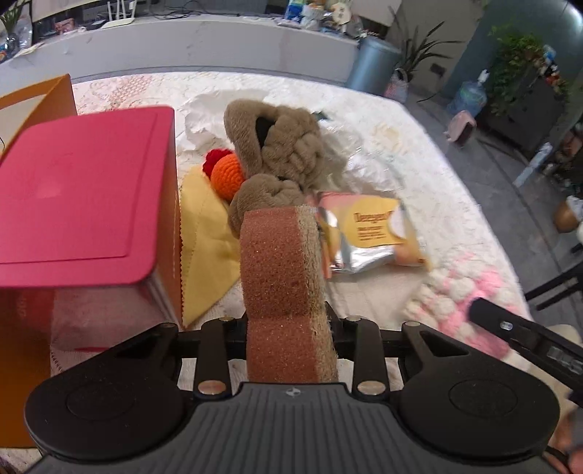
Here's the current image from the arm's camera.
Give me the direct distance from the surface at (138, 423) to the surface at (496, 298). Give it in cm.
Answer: 21.4
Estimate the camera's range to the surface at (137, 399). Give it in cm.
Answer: 5.1
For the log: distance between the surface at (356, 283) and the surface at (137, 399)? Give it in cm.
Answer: 21.1
